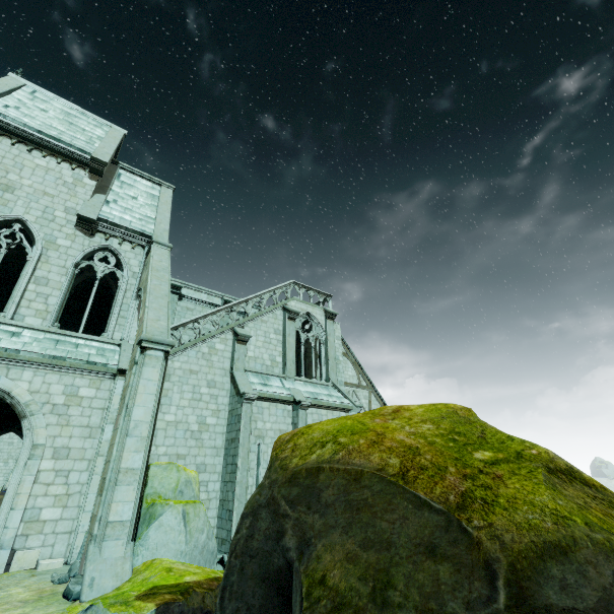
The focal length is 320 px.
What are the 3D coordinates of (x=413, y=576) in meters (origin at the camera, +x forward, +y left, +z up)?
(2.67, -0.87, -2.21)

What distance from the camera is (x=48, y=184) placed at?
14038 millimetres

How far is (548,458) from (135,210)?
18.6 m

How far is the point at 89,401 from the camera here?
37.3 feet

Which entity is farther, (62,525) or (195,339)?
(195,339)

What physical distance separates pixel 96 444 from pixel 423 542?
1192 centimetres

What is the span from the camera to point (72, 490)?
1021 cm

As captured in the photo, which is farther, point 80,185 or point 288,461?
point 80,185

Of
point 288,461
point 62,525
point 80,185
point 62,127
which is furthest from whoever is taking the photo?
point 62,127

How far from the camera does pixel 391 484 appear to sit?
3458mm

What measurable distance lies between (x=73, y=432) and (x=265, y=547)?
10136 millimetres

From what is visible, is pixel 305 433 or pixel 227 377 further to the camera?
pixel 227 377

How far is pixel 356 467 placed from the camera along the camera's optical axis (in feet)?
12.6

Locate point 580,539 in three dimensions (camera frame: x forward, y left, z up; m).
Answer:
(2.45, -2.02, -1.73)

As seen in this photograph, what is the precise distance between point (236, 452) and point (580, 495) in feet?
41.8

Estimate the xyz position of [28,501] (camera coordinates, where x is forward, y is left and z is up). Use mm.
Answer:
(9540, 8276, -5813)

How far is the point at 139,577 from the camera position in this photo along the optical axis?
6848 millimetres

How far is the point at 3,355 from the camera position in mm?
10290

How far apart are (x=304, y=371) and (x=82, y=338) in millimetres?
13630

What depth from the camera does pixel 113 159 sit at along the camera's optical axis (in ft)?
61.1

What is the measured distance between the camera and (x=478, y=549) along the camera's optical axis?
2.54 m

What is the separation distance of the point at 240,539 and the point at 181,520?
5.67 meters

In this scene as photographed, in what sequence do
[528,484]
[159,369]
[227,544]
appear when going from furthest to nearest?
[227,544] → [159,369] → [528,484]
